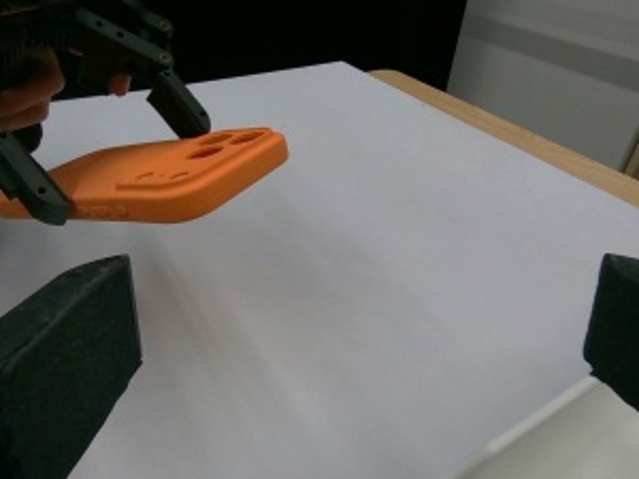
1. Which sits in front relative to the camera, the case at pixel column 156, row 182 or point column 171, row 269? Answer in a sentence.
The case at pixel column 156, row 182 is nearer.
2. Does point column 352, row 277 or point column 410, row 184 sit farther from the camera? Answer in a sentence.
Point column 410, row 184 is deeper.
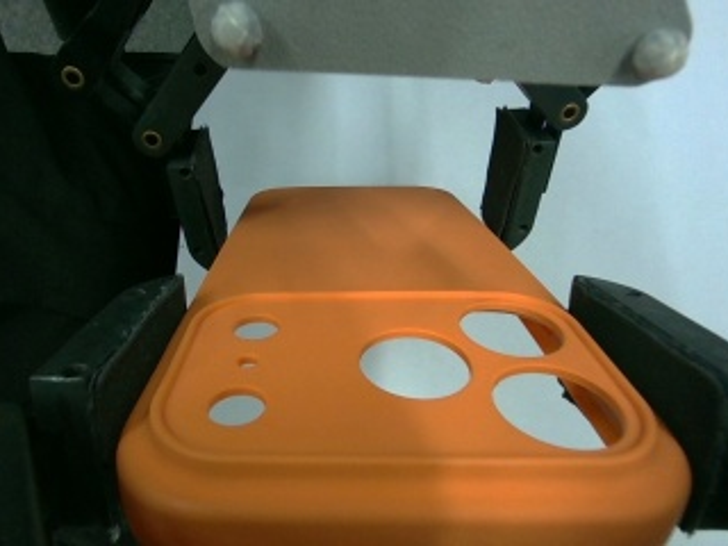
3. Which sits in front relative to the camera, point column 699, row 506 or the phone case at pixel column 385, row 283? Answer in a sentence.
Point column 699, row 506 is nearer.
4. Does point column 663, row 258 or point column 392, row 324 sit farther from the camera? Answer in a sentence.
Point column 663, row 258 is deeper.
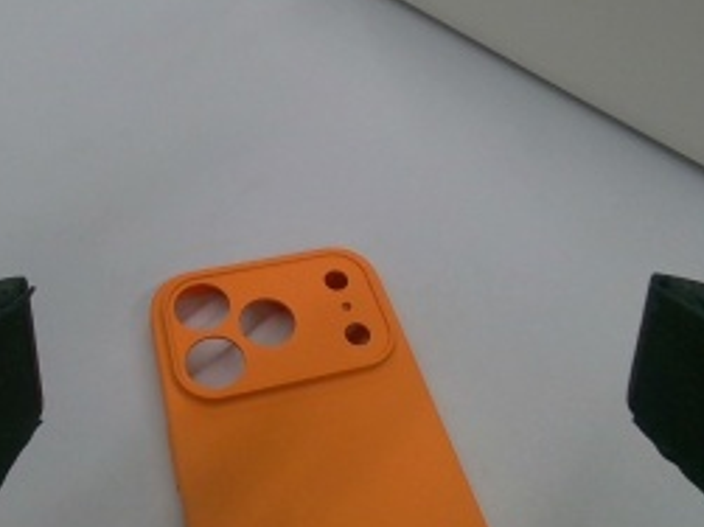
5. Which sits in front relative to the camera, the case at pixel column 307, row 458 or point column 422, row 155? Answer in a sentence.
The case at pixel column 307, row 458 is nearer.
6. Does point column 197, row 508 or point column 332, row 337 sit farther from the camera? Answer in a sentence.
Point column 332, row 337 is deeper.
